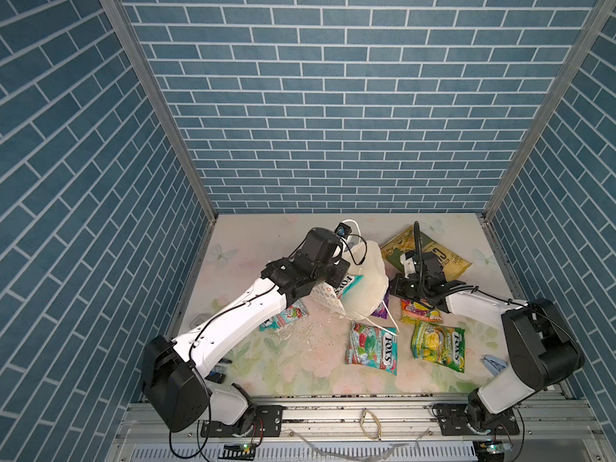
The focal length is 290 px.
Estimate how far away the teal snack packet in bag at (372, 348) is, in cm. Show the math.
Endpoints: (347, 345), (397, 352)
Actual size: about 15.0 cm
Size in the image = sqrt((397 - 347)^2 + (352 - 345)^2) = 50 px
Depth = focal length * actual size / size in the image = 290 * 15.0 / 50 = 87.0 cm
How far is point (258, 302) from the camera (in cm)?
49.2
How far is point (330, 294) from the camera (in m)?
0.758
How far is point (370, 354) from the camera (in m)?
0.830
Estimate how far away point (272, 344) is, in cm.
88.6
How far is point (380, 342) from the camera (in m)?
0.864
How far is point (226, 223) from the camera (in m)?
1.220
